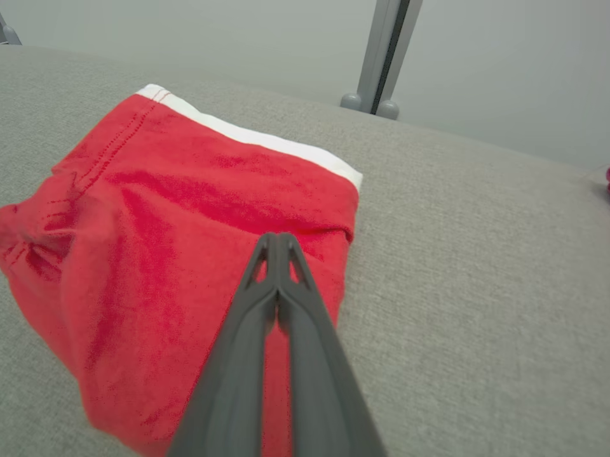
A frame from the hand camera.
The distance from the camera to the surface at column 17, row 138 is 24.1 cm.
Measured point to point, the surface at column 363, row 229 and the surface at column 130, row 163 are 14.5 cm apart.
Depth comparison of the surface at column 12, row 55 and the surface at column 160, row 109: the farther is the surface at column 12, row 55.
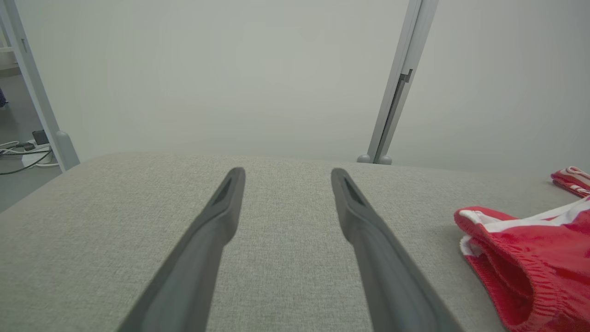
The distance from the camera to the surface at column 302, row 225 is 25.8 cm.
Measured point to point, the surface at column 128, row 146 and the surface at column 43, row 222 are 55.7 cm apart.
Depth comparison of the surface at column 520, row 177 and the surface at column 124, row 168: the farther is the surface at column 520, row 177.
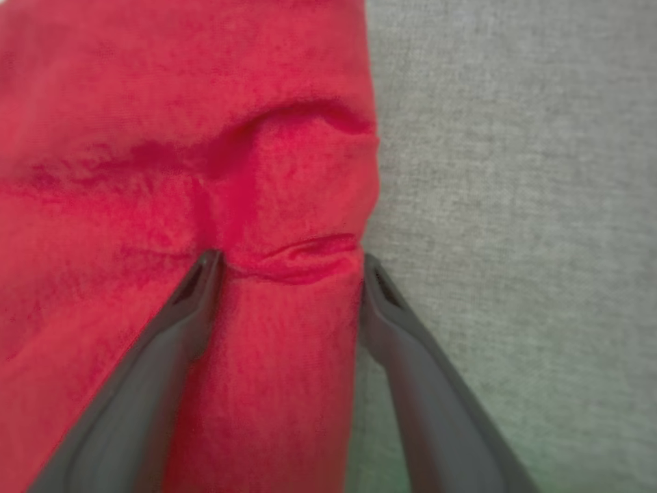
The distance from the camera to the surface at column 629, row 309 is 8.6 cm.
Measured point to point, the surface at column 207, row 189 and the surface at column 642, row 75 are 13.2 cm apart.
